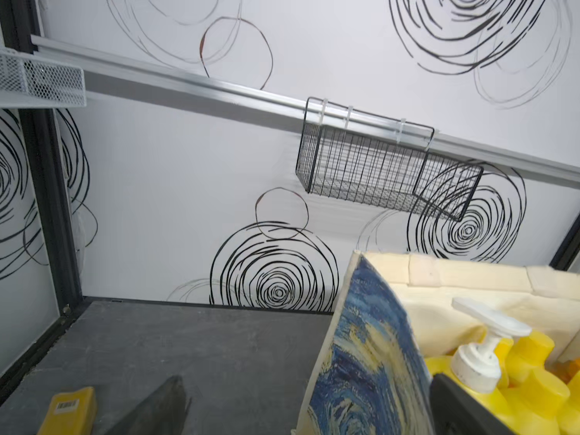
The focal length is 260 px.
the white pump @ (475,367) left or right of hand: Right
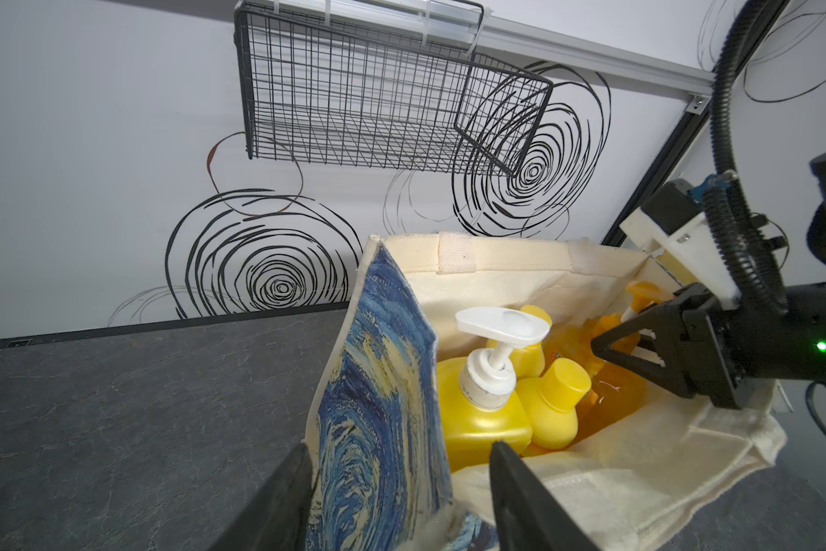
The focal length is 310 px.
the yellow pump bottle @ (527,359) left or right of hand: Right
